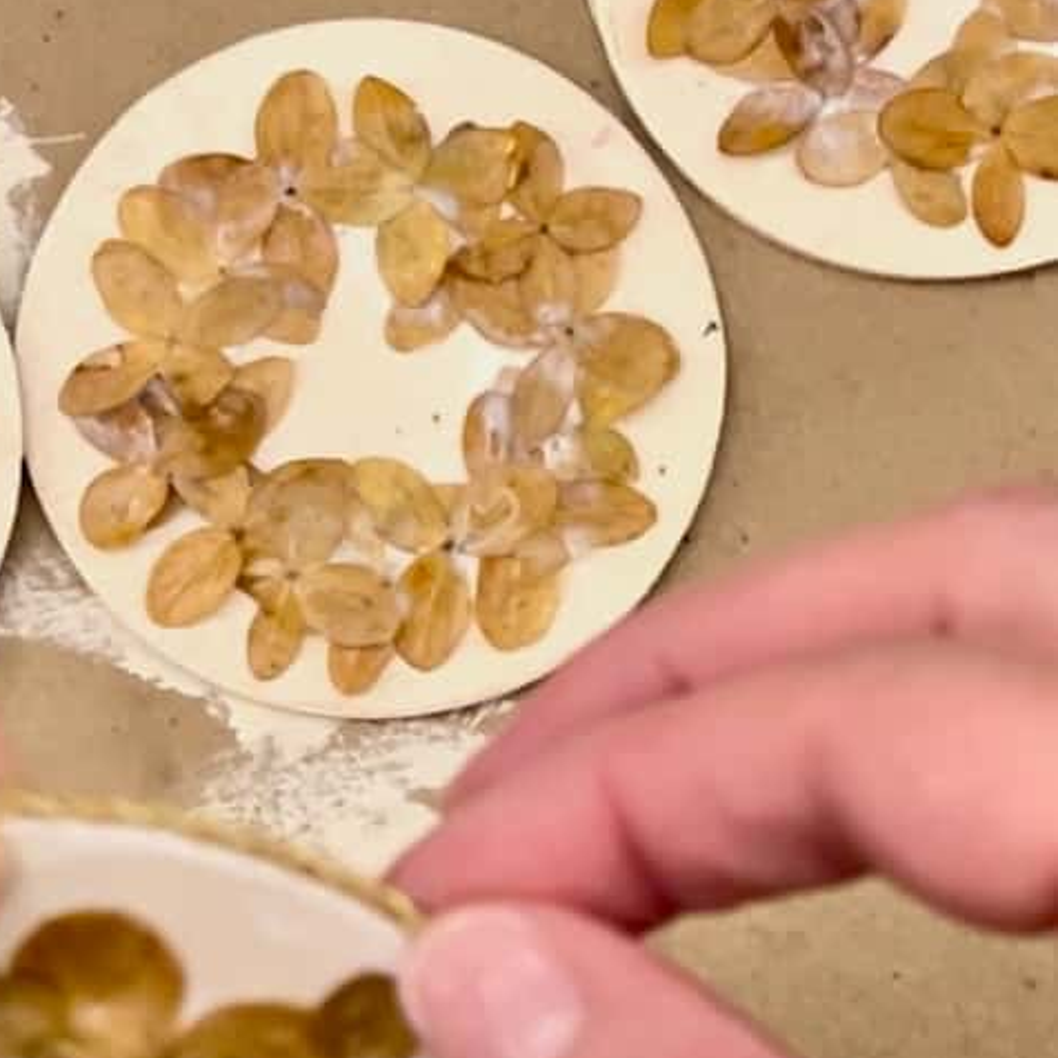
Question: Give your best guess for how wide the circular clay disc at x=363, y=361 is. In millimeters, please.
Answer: 90 mm

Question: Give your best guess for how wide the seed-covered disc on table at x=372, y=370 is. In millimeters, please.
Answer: 89 mm

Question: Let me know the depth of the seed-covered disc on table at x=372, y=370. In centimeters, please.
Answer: 48.5 cm

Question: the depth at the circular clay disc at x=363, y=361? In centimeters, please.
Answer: 48.5 cm

